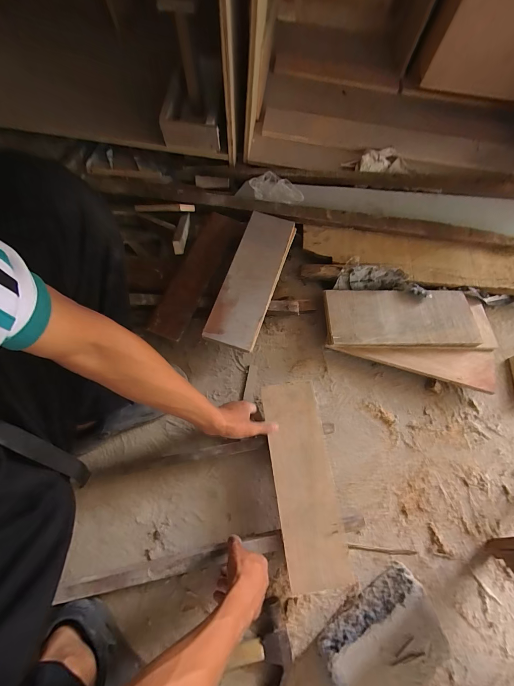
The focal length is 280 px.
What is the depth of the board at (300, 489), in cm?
53.2
